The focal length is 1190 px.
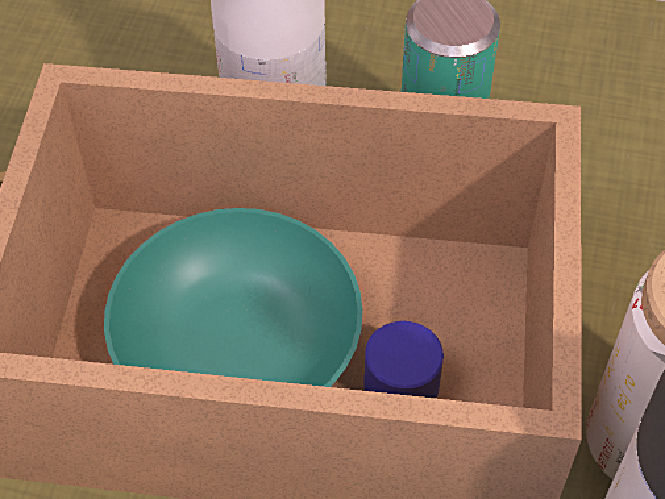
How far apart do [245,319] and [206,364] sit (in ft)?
0.122

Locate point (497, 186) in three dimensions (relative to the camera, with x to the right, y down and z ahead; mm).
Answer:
(95, -37, 695)

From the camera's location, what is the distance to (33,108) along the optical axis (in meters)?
0.653

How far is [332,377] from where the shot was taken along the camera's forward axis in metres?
0.650

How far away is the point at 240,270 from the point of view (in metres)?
0.723

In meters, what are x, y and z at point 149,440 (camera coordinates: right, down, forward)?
(-0.091, 0.095, 0.594)

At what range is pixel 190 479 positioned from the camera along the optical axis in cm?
62.8

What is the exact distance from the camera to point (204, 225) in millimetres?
716

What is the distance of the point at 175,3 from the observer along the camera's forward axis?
0.871 meters

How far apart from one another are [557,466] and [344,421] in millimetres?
103

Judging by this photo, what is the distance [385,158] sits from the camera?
0.686 meters

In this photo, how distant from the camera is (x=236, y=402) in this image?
549mm

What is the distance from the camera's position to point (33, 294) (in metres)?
0.651

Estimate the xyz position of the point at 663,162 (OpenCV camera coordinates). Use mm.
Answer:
(215, -56, 783)

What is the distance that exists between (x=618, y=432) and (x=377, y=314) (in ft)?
0.538
